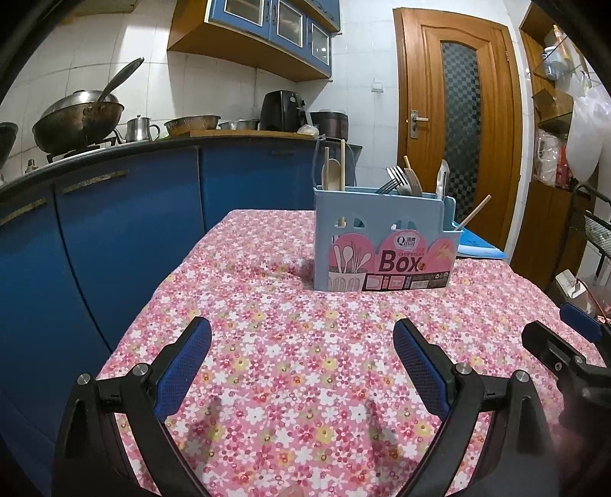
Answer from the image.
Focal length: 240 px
Give me the range from the camera to the utensil box at pixel (382,241).
1: 838 mm
2: 365 mm
3: 553 mm
4: 241 mm

4: 241 mm

What's farther from the viewpoint: point (285,414) or the floral tablecloth at pixel (306,382)?
1: point (285,414)
2: the floral tablecloth at pixel (306,382)

2: the floral tablecloth at pixel (306,382)

Depth to point (251,328), please.
1: 326 mm
2: 202 mm
3: 525 mm
4: 845 mm

2: 202 mm

camera to point (303,367) distance pls
1: 165 mm
2: 360 mm

1: 165 mm

Tell me the distance from the camera to point (225,59).
1: 907 mm
2: 1385 mm
3: 2116 mm
4: 594 mm

1: 907 mm

What is the depth value of point (486,221)?
1: 591 mm
2: 1179 mm

2: 1179 mm

camera to point (396,121) distance pls
1: 1818 mm
2: 1281 mm

2: 1281 mm

